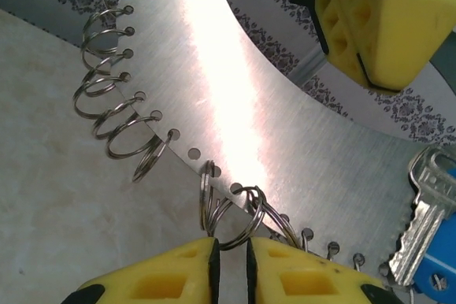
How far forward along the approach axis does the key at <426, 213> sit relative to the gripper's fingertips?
1.0 inches
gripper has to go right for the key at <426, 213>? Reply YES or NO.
YES
